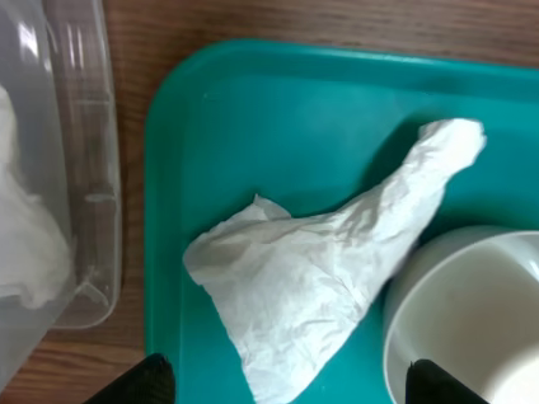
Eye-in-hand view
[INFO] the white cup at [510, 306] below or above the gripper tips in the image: Above
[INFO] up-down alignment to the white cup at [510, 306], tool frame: 31 mm down
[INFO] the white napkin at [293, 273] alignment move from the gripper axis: 1 mm right, then 40 mm down
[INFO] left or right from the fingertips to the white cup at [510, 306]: Right
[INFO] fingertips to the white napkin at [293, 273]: 115 mm
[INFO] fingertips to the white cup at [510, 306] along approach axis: 68 mm
